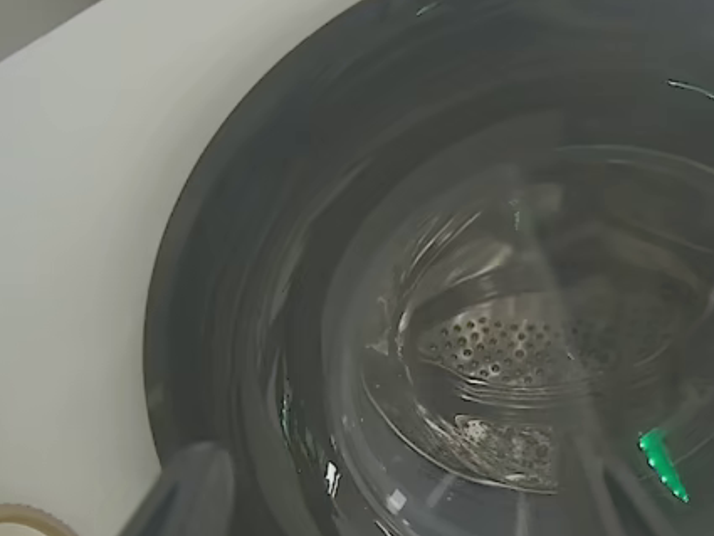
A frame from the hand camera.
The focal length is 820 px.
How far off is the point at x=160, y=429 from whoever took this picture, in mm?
474 millimetres from the camera.

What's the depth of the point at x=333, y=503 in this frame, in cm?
The depth is 50.3 centimetres.

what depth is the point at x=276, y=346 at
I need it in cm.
It's about 46.4 centimetres away.

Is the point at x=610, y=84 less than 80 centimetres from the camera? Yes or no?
Yes.

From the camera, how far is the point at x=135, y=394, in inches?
I'd say 20.1 inches.

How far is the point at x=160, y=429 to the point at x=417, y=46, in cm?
The distance is about 25.4 centimetres.

